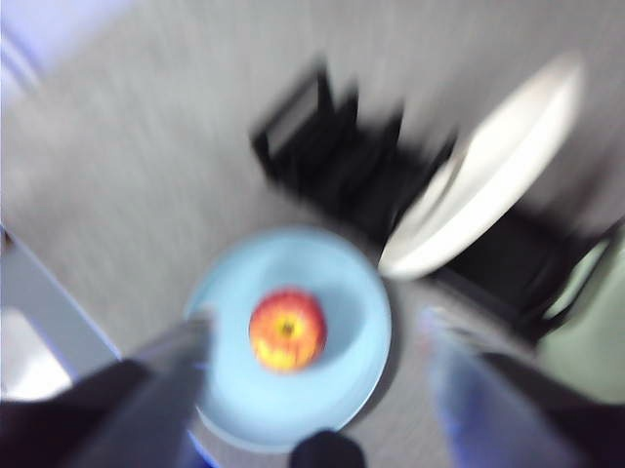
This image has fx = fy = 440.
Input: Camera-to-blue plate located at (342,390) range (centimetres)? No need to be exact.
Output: 39 centimeters
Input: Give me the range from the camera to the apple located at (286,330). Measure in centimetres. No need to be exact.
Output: 36 centimeters
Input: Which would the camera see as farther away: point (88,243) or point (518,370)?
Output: point (88,243)
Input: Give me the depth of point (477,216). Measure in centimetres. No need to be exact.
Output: 27 centimeters
